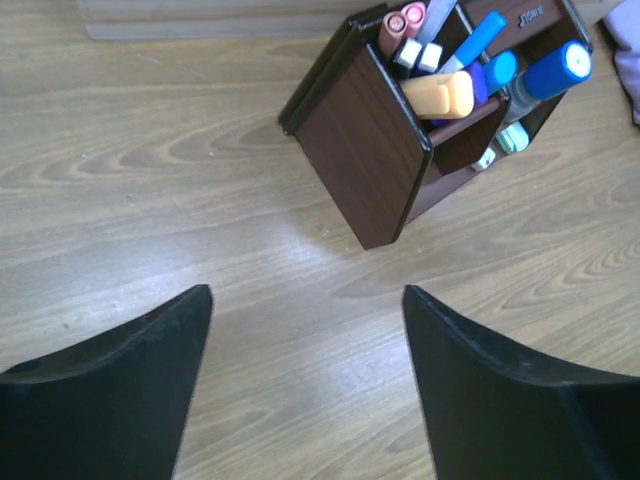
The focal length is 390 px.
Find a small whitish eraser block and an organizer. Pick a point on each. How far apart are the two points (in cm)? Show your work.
Small whitish eraser block: at (432, 54), depth ≈ 20.8 cm
Organizer: at (385, 165), depth ≈ 25.5 cm
Gap across the image ≈ 5.3 cm
Depth gap = 25.5 - 20.8 = 4.7 cm
Total distance = √(gap across the image² + depth gap²) = √(5.3² + 4.7²) = 7.1 cm
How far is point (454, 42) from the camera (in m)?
0.248
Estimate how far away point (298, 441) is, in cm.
30.2
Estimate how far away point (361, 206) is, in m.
0.309
